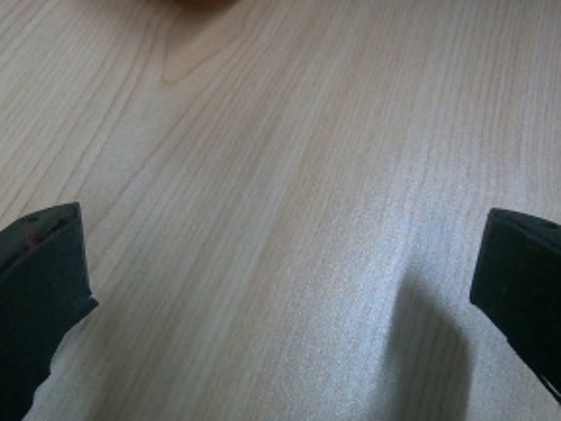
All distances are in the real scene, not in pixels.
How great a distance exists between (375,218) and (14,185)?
0.322 feet

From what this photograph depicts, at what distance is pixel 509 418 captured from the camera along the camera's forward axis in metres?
0.10

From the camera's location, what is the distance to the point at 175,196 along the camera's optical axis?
0.11m

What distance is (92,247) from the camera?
103mm

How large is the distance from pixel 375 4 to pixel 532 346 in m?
0.12

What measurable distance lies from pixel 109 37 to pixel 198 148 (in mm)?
54

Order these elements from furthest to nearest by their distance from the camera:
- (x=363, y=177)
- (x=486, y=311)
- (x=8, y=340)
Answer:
(x=363, y=177)
(x=486, y=311)
(x=8, y=340)

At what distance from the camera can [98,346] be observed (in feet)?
0.31

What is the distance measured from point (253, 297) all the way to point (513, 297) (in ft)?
0.18

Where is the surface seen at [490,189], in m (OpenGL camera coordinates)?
(0.058, 0.006, -0.124)

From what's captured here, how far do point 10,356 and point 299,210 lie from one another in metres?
0.07

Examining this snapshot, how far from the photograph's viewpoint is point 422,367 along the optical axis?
10.1cm

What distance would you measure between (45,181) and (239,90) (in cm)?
6.3

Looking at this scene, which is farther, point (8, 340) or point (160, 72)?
point (160, 72)

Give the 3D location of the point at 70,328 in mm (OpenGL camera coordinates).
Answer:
(-47, -26, -90)

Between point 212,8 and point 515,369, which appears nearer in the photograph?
point 515,369

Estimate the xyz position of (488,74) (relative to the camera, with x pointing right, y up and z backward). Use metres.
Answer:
(0.067, 0.044, -0.144)

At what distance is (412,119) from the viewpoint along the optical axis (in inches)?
5.20

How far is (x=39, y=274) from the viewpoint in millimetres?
69

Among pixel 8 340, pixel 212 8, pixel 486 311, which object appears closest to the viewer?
pixel 8 340

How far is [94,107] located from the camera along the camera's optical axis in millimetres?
122

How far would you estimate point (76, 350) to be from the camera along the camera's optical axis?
92 mm
